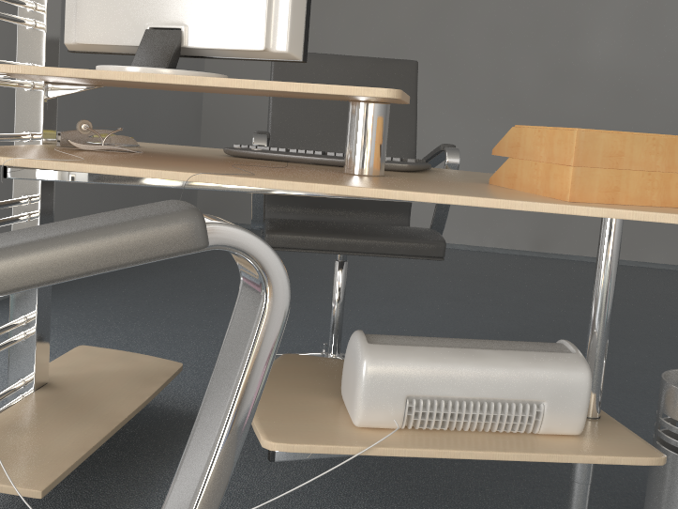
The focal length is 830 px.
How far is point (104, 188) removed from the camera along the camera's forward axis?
4376 mm

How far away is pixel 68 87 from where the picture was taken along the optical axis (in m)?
1.86

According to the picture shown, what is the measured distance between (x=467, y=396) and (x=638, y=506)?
73cm

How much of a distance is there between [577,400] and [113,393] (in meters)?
1.09

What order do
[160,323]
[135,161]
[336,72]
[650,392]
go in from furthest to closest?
1. [160,323]
2. [650,392]
3. [336,72]
4. [135,161]

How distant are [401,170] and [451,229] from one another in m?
4.13

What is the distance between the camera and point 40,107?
187cm

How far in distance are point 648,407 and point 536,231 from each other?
125 inches

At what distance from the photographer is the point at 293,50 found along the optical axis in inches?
57.8

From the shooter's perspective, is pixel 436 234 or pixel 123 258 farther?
pixel 436 234

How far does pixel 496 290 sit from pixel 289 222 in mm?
2407

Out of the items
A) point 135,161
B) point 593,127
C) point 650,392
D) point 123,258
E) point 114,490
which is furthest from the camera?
point 593,127

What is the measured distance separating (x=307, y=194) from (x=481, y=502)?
0.87m

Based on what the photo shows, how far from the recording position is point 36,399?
192 cm

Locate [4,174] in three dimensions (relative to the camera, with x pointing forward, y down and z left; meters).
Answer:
(1.42, -0.14, 0.59)

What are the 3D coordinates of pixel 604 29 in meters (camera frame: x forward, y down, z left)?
(5.56, -1.49, -1.75)

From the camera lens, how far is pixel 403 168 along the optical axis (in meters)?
1.80

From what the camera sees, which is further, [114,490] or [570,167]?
[114,490]

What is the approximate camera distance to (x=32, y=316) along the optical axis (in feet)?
6.40

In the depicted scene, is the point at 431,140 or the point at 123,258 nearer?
the point at 123,258

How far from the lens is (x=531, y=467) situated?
2159mm

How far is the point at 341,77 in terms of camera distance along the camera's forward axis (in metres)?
2.70

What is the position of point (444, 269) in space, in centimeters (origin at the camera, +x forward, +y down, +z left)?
(500, 8, -63)
